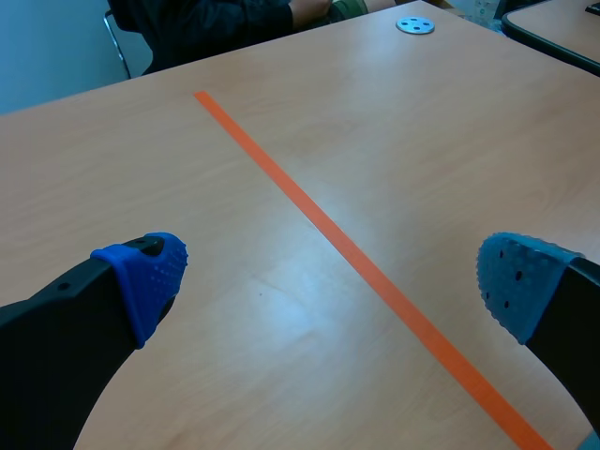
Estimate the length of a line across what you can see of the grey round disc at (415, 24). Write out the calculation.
Real span ~ 6.7 cm
Endpoints: (397, 22), (434, 27)
Apparent span = sqrt((434 - 397)**2 + (27 - 22)**2) = 37 px
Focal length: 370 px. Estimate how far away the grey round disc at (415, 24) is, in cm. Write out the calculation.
Depth = focal length * real span / apparent span = 370 * 6.7 / 37 = 67.0 cm
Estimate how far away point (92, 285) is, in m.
0.076
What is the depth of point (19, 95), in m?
0.921
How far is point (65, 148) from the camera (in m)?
0.439
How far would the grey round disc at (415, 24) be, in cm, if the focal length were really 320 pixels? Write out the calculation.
Depth = focal length * real span / apparent span = 320 * 6.7 / 37 = 57.9 cm
